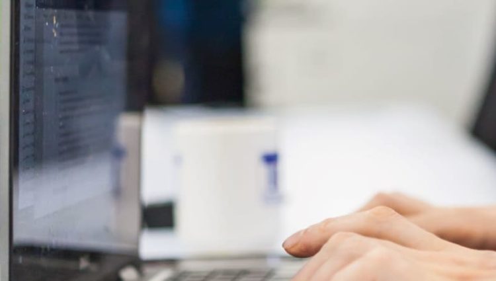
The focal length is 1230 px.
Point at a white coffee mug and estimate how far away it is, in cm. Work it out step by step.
Location: (228, 185)
Edges: (225, 116), (229, 254)
Span in the image = √((229 − 225)² + (254 − 116)²) = 138 px
Physical span ≈ 9.8 cm
Depth = focal length × physical span ÷ span in the image = 1230 × 9.8 ÷ 138 = 87.3 cm
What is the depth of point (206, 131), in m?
0.880
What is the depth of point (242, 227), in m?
0.881
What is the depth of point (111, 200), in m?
0.835
